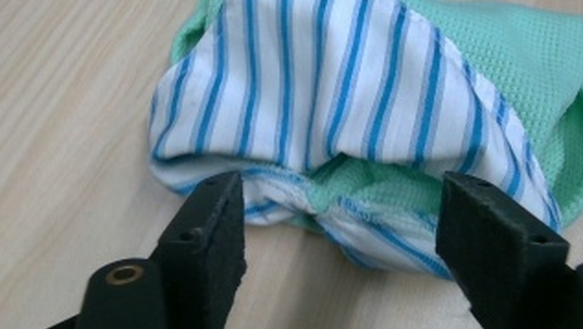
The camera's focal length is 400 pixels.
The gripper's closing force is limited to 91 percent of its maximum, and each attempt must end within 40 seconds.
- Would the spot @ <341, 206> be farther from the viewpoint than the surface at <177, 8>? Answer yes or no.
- no
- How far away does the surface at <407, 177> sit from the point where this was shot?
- 5.2 inches
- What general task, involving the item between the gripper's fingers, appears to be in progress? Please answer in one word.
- Folding
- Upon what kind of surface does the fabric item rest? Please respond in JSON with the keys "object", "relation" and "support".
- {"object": "fabric item", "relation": "on", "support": "light wood-grain surface"}
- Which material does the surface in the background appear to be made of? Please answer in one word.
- Wood
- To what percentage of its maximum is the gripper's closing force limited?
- The gripper's closing force is limited to 91 percent of its maximum.
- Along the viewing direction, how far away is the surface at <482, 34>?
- 5.8 inches
